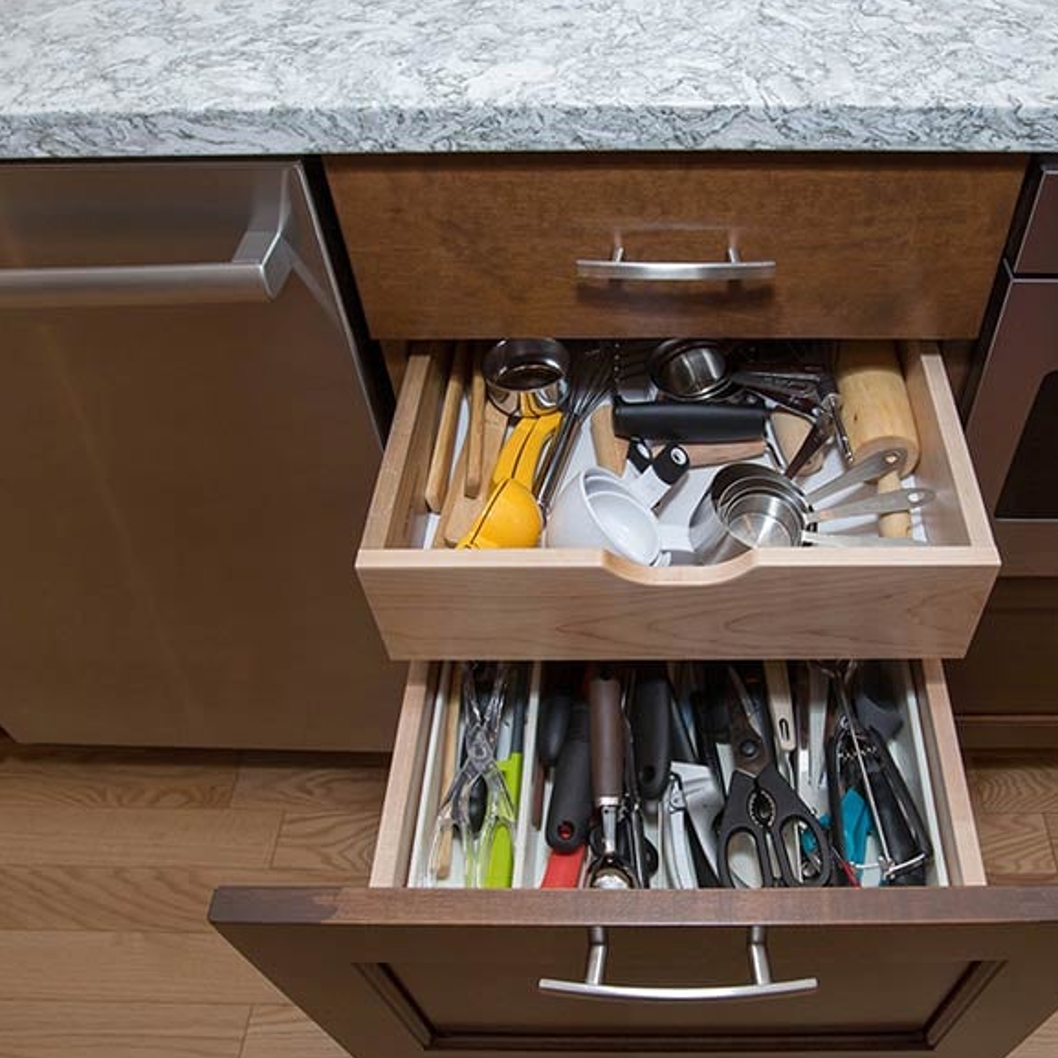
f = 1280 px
I need to know: is the scissors located at [765, 813] over 51 centimetres from the camera? Answer: yes
How far would I have to move to get from the wooden drawer box located at [675, 937] to the wooden rolling pin located at [879, 415] in a straight line? [cm] Answer in a sentence. Answer: The direct distance between the wooden drawer box located at [675, 937] and the wooden rolling pin located at [879, 415] works out to 34.8 centimetres.
How long would a straight line from the kitchen utensil located at [877, 785] to the scissors located at [765, 813] be? [cm] Answer in a sentence. Answer: In the real scene, the kitchen utensil located at [877, 785] and the scissors located at [765, 813] are separated by 7.3 centimetres, point to point.
Where along the depth axis is the wooden rolling pin, counting from the camera? [cm] Answer in a sentence. Answer: In this image, the depth of the wooden rolling pin is roughly 79.2 centimetres.
Find how much deeper the point at [90, 618] is than the kitchen utensil located at [877, 785] in this image. [cm] Answer in a sentence. Answer: Compared with the kitchen utensil located at [877, 785], the point at [90, 618] is farther from the lens by 20.0 centimetres.
